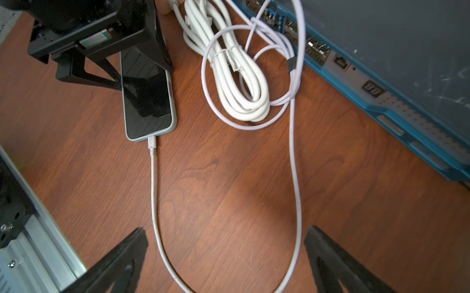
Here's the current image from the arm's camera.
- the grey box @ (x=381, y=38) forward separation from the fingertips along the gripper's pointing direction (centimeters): 10.0
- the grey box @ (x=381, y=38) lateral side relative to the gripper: right
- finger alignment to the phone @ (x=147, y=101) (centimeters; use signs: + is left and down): (11.5, -3.7)
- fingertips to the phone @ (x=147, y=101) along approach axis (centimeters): 16.5
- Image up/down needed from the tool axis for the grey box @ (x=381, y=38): up
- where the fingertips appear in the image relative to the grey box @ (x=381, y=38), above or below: below
